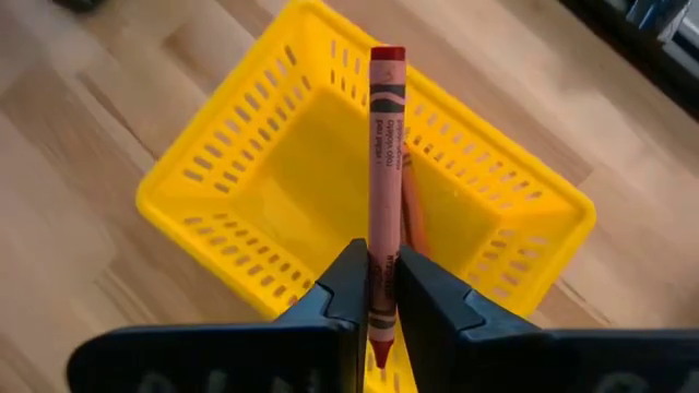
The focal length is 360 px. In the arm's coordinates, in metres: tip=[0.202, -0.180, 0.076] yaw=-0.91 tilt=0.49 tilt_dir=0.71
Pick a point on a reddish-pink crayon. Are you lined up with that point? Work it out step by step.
Reddish-pink crayon: pixel (384, 164)
Where the gripper would land: (380, 251)
Error right in the image ≈ -0.004 m
Error up in the image ≈ 0.023 m
Image right, in the arm's axes = (cos(yaw), sin(yaw)) = (cos(-0.91), sin(-0.91)) = (0.614, -0.790)
Image up, in the arm's axes = (-sin(yaw), cos(yaw)) = (0.790, 0.614)
Move = error right × image right + error up × image up = -0.004 × (0.614, -0.790) + 0.023 × (0.790, 0.614) = (0.016, 0.017) m
Target = tip + move = (0.202, -0.180) + (0.016, 0.017) = (0.218, -0.163) m
Distance to move = √(0.016² + 0.017²) = 0.023 m
Lined up (within 0.02 m)? 0.023 ≥ 0.02, so no
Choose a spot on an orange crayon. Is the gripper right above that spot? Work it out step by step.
Orange crayon: pixel (414, 219)
Where the gripper would land: (380, 251)
Error right in the image ≈ 0.018 m
Error up in the image ≈ 0.016 m
Image right, in the arm's axes = (cos(yaw), sin(yaw)) = (cos(-0.91), sin(-0.91)) = (0.614, -0.790)
Image up, in the arm's axes = (-sin(yaw), cos(yaw)) = (0.790, 0.614)
Move = error right × image right + error up × image up = 0.018 × (0.614, -0.790) + 0.016 × (0.790, 0.614) = (0.024, -0.004) m
Target = tip + move = (0.202, -0.180) + (0.024, -0.004) = (0.226, -0.184) m
Distance to move = √(0.024² + (-0.004)²) = 0.024 m
Lined up (within 0.02 m)? 0.024 ≥ 0.02, so no
